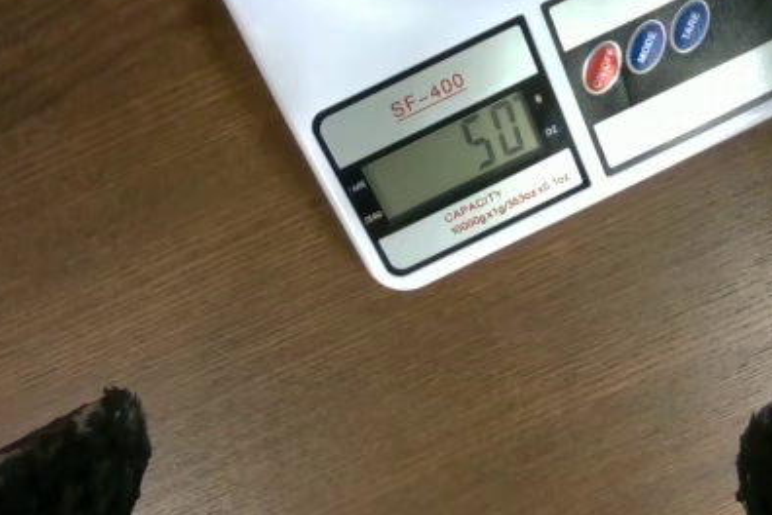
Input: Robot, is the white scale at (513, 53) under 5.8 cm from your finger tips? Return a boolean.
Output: False
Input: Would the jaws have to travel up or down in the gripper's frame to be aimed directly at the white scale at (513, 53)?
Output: Up
